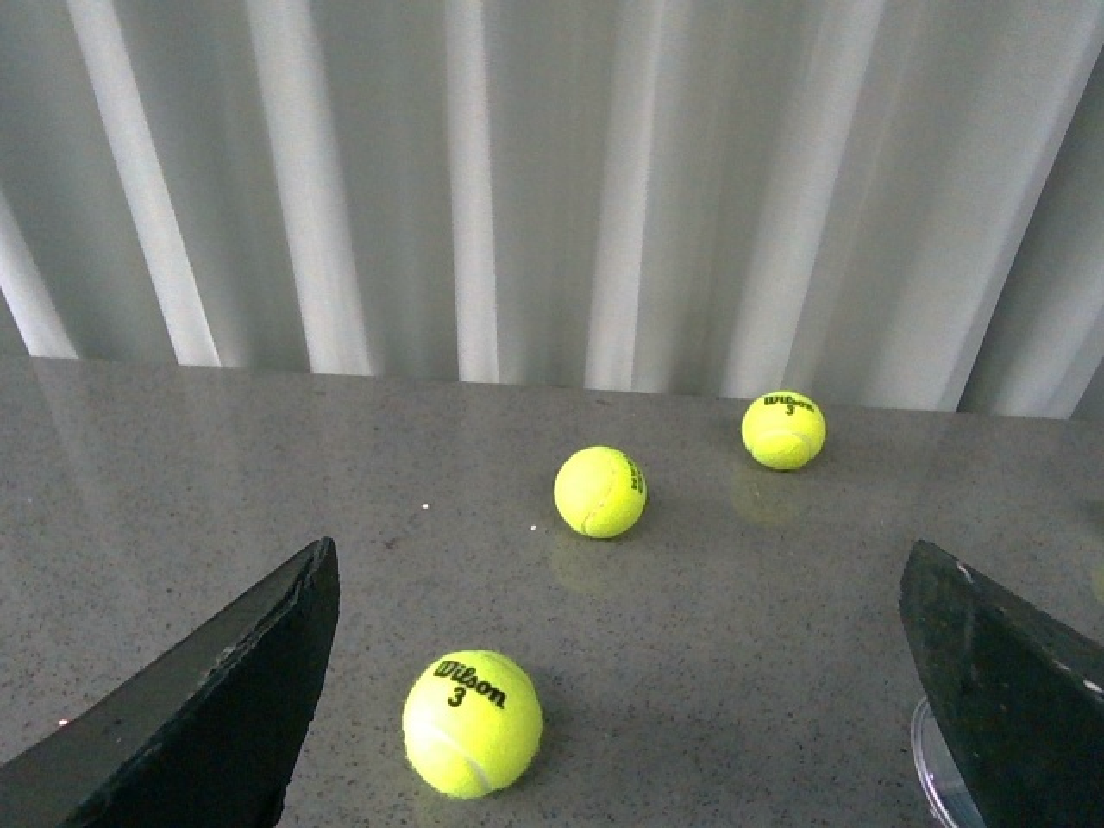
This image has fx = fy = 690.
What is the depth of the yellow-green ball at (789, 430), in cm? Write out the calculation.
Physical size: about 6.8 cm
Endpoints: (742, 430), (825, 430)
Size in the image = 825 - 742 = 83 px
Distance from the camera = focal length * physical size / size in the image = 690 * 6.8 / 83 = 56.5 cm
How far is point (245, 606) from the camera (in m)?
0.081
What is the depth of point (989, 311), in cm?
64.4
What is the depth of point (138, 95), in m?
0.556
